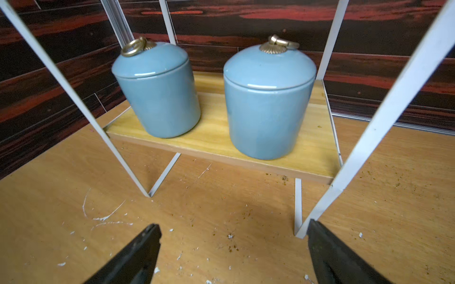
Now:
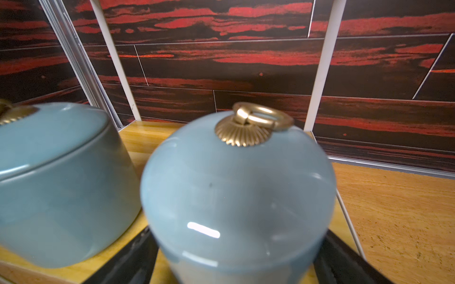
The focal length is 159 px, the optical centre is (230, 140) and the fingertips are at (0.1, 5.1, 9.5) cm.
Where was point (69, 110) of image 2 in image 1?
[170, 46]
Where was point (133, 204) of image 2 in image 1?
[195, 113]
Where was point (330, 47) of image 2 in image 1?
[345, 0]
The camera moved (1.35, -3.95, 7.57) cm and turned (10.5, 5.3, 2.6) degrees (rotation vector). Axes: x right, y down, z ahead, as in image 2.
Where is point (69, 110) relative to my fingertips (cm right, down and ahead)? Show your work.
Same point in image 1: (170, 46)
Lens distortion: small
Without the rotation = (170, 46) rotated by (-10.5, -5.3, -2.6) degrees = (155, 82)
Parallax in x = 155 - 69 = 86 px
Pixels from centre = 155 - 230 = -75 px
Depth = (focal length * move right - pixels from centre * move ahead) / parallax = (159 * 1.35 - (-75) * 7.57) / 86 = (214.65 - (-567.75)) / 86 = 782.4 / 86 = 9.1 cm
Right of the camera = (x - centre x) * depth / focal length = (69 - 230) * 9.1 / 159 = -9.2 cm
Down from the camera = (y - centre y) * depth / focal length = (110 - 140) * 9.1 / 159 = -1.7 cm
From the fingertips = (right, down, depth) - fingertips = (-9.2, -1.7, 9.1) - (0.1, 5.1, 9.5) = (-9.3, -6.8, -0.4) cm
If I closed now, would that point be between the fingertips? no
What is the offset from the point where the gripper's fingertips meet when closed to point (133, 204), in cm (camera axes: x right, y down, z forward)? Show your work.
Same point in image 1: (195, 113)
Lens distortion: small, but non-square pixels can throw off triangulation
Depth: about 12.2 cm
Right of the camera: about -7.5 cm
Down from the camera: about 4.6 cm
From the fingertips = (right, down, depth) - fingertips = (-7.5, 4.6, 12.2) - (0.1, 5.1, 9.5) = (-7.6, -0.5, 2.7) cm
If I closed now, would that point be between the fingertips? no
